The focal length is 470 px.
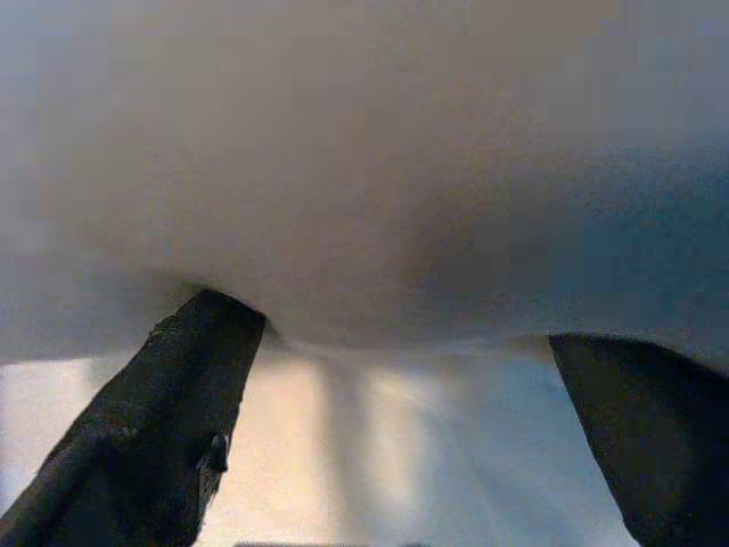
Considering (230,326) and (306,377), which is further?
(306,377)

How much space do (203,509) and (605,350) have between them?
0.232 ft

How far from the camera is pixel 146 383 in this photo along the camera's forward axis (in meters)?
0.064

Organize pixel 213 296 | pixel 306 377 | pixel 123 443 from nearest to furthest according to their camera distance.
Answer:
pixel 123 443 → pixel 213 296 → pixel 306 377

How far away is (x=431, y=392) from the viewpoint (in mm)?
107

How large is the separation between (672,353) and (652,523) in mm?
30

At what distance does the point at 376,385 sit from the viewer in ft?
0.359

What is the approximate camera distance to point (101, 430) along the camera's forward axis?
0.186ft

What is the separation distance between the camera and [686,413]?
0.212 feet

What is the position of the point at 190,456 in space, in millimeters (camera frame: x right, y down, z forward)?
(-24, 25, 63)

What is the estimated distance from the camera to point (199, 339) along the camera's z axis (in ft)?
0.230

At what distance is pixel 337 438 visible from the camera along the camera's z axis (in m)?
0.131

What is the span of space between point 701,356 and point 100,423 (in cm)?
8.9

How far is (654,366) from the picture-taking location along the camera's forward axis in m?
0.074

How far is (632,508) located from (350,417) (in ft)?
0.234

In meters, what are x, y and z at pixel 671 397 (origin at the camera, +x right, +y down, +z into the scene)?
(0.045, 0.018, 0.068)

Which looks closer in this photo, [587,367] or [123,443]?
[123,443]

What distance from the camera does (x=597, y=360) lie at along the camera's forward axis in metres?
0.080

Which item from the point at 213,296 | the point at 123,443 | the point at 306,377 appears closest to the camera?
the point at 123,443

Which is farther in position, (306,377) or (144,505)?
(306,377)

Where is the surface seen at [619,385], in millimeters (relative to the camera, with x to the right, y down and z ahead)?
(41, 18, 76)
